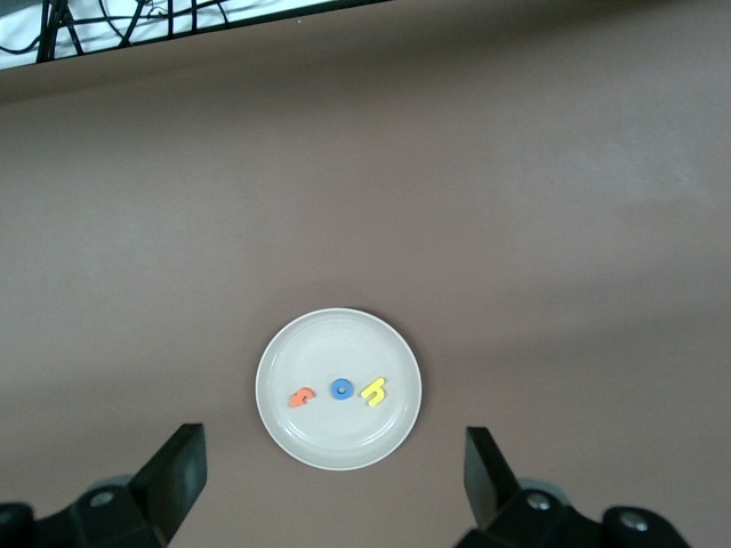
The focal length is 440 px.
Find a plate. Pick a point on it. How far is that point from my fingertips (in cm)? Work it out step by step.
Where the fingertips would meet: at (339, 436), depth ≈ 16.4 cm
Plate: at (338, 377), depth ≈ 54.6 cm
Forward = object depth − fingertip depth = 54.6 − 16.4 = 38.2 cm
Right of the fingertips ≈ -2.6 cm
Down from the fingertips ≈ 6.6 cm
Distance = √(forward² + right² + down²) = √(38.2² + (-2.6)² + 6.6²) = 38.9 cm
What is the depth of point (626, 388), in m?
0.545
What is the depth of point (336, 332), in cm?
54.2
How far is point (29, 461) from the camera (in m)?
0.561
